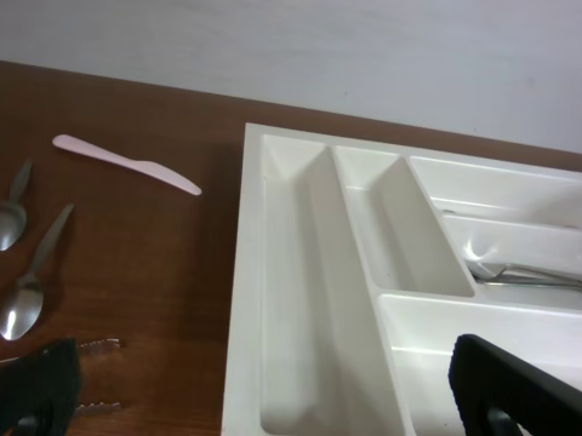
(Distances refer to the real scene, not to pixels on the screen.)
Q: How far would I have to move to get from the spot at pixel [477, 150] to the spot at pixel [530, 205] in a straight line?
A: 15 cm
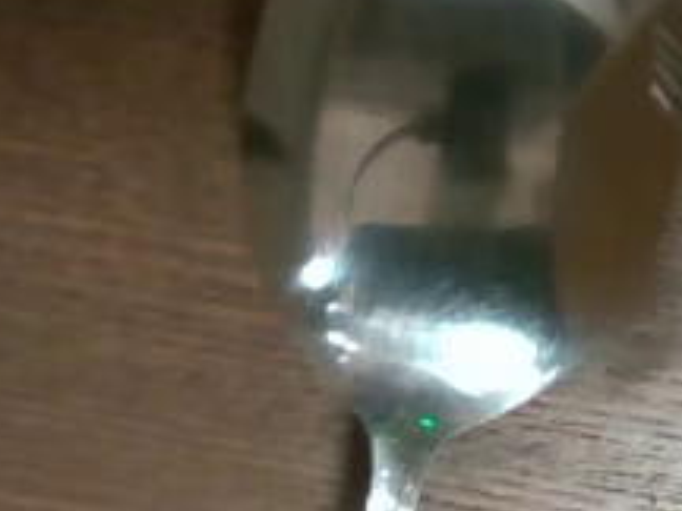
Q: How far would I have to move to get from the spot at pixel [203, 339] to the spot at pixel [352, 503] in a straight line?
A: 3 cm
